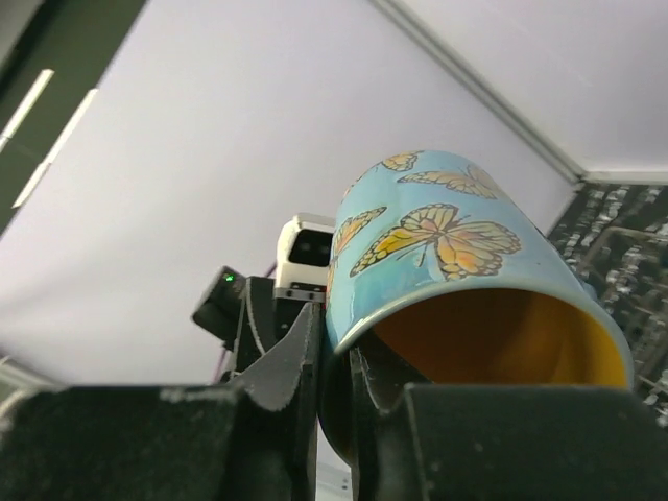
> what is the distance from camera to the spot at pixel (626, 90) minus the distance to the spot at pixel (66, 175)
roughly -135 mm
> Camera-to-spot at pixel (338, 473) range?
roughly 656 mm
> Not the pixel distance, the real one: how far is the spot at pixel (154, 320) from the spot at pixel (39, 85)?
roughly 1837 mm
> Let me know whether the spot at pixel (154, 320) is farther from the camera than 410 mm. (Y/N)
Y
